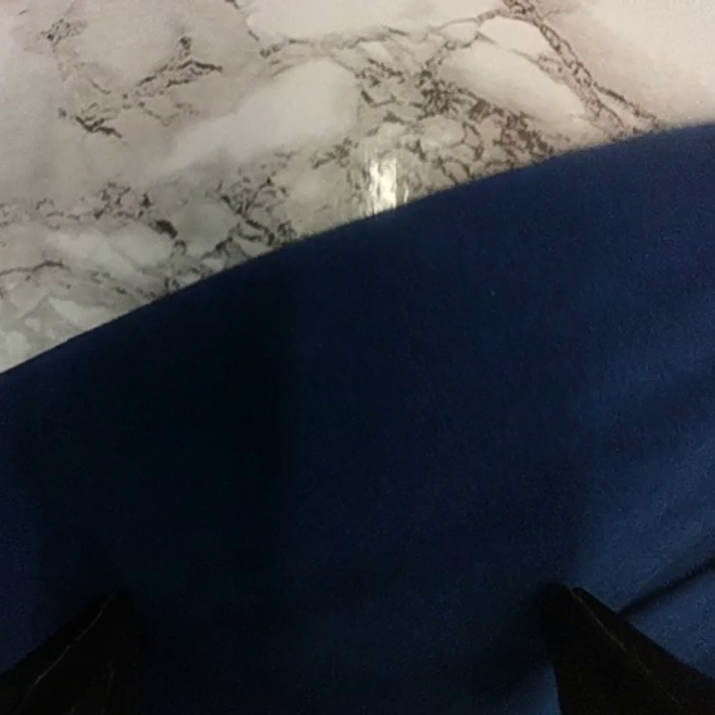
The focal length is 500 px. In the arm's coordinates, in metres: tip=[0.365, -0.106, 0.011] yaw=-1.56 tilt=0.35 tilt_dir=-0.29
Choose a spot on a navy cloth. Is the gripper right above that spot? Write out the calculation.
Navy cloth: at (334, 458)
Spot straight below the gripper: (341, 621)
Offset right in the picture ≈ -0.001 m
Offset up in the picture ≈ 0.036 m
Picture right, in the arm's axes = (cos(yaw), sin(yaw)) = (cos(-1.56), sin(-1.56)) = (0.011, -1.000)
Picture up, in the arm's axes = (-sin(yaw), cos(yaw)) = (1.000, 0.011)
Move = offset right × picture right + offset up × picture up = -0.001 × (0.011, -1.000) + 0.036 × (1.000, 0.011) = (0.036, 0.001) m
Goal = tip + move = (0.365, -0.106) + (0.036, 0.001) = (0.401, -0.105) m
Distance to move = √(0.036² + 0.001²) = 0.036 m
Lined up (within 0.02 m)? 0.036 ≥ 0.02, so no
